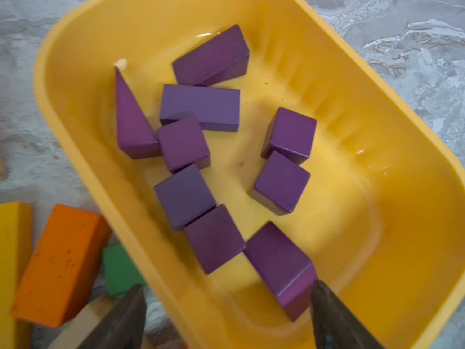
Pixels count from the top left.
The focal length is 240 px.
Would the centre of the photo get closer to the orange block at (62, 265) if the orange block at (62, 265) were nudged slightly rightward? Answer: yes
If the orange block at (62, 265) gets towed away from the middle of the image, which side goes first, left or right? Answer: left
